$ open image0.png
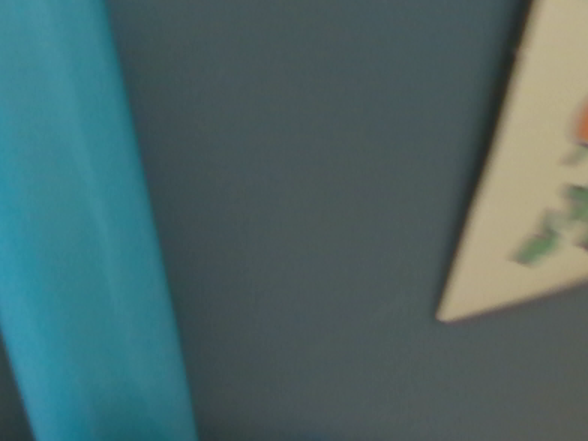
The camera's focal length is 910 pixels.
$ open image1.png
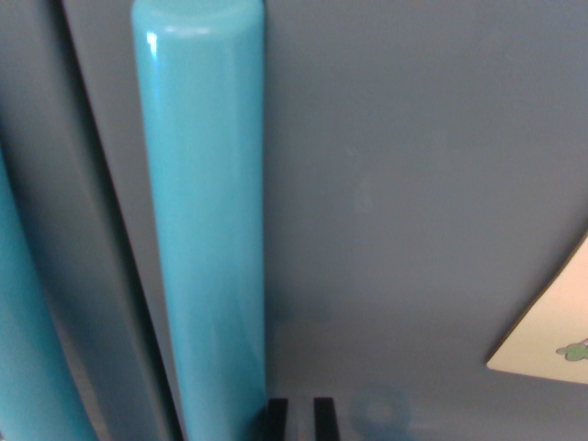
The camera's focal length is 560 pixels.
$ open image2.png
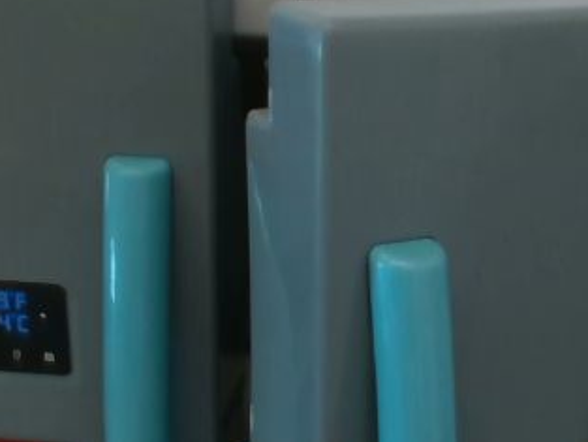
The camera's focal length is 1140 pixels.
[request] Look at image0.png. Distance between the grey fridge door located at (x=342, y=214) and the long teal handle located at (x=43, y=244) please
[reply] about 53 mm
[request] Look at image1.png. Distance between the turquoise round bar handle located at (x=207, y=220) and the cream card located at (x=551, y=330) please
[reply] about 93 mm
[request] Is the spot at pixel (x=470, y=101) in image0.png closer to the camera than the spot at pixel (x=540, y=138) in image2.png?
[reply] yes
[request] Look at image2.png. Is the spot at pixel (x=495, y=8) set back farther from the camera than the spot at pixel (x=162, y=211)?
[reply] no
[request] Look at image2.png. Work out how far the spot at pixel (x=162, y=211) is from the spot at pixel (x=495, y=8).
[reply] about 107 mm
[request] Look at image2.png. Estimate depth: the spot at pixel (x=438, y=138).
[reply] about 262 mm
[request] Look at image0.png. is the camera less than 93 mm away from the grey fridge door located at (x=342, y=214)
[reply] no
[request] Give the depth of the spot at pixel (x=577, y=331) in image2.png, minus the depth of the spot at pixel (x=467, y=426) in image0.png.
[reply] 107 mm
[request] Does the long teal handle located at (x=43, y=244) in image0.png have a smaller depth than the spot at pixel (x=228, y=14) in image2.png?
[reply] yes
